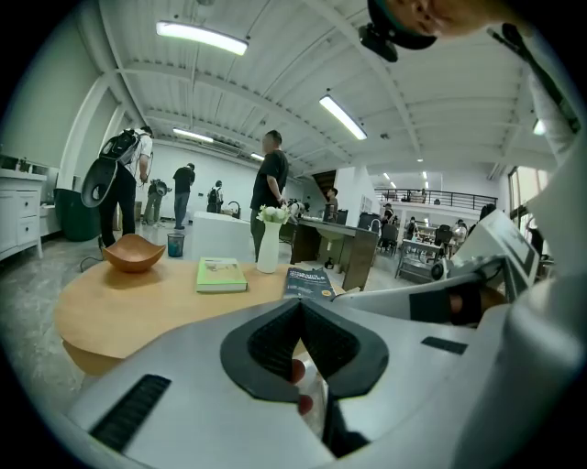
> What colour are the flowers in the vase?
White
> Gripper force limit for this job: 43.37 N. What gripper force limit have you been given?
43.37 N
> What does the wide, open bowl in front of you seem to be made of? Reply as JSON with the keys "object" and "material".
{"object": "bowl", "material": "wood"}
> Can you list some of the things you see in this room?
Bowl, books, vase of flowers, table, people, ceiling lights
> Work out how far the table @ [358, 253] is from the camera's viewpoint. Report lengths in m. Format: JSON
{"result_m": 1.10}
